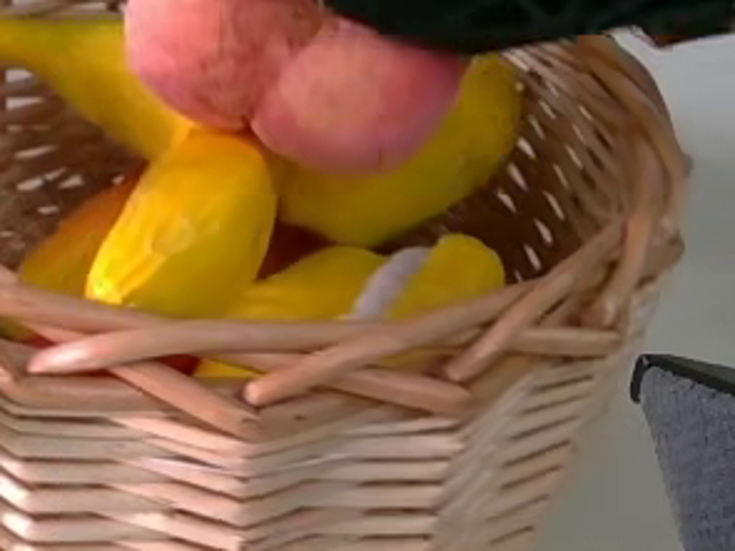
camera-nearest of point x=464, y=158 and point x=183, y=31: point x=183, y=31
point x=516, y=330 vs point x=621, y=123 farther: point x=621, y=123
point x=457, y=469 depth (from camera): 16.9 centimetres
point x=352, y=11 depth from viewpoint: 15.6 centimetres
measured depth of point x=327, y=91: 17.1 centimetres
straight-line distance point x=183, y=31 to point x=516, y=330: 7.5 centimetres
